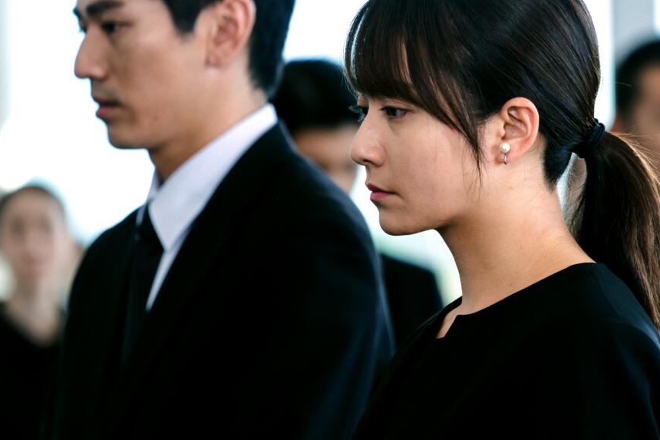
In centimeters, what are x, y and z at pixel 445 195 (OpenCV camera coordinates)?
(11, -2, 223)

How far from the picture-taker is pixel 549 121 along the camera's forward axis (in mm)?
2246

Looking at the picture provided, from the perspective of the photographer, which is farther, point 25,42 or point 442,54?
point 25,42

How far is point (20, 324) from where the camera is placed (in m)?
6.54

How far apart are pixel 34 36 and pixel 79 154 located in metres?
0.83

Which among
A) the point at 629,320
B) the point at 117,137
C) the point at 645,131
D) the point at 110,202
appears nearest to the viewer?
the point at 629,320

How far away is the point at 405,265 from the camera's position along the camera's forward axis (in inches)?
208

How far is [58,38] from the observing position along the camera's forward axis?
9.77m

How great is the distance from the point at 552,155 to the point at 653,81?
2.89m

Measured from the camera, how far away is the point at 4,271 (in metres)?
9.93

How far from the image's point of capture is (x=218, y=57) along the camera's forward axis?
329cm

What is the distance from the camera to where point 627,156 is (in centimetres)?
242

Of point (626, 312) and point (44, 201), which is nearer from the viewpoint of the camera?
point (626, 312)

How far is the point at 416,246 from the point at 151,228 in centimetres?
506

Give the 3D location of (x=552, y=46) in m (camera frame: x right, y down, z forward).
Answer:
(0.22, -0.17, 2.22)

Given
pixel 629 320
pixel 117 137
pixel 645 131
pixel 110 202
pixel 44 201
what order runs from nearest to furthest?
pixel 629 320
pixel 117 137
pixel 645 131
pixel 44 201
pixel 110 202

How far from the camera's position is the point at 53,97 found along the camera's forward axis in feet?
31.8

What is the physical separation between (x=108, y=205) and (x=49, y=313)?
274 centimetres

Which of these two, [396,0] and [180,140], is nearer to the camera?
[396,0]

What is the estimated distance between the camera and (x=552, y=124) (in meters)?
2.25

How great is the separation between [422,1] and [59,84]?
24.6ft

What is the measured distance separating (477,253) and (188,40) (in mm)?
1074

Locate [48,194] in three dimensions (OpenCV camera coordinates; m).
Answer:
(-0.88, -0.08, 7.12)
